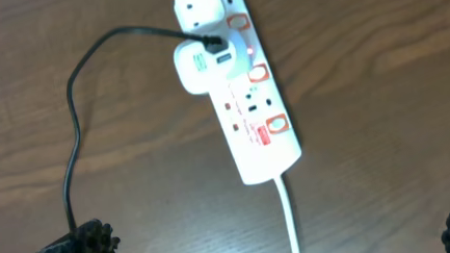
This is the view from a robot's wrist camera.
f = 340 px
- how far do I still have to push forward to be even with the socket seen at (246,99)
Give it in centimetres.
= 23.7
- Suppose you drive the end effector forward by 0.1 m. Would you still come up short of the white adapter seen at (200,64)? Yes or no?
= yes
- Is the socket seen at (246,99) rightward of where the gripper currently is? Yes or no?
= no
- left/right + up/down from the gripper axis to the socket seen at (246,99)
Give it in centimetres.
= left by 1.9, then down by 5.4
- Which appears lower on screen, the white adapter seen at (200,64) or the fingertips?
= the fingertips
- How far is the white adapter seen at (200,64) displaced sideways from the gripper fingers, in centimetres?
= left by 6.0
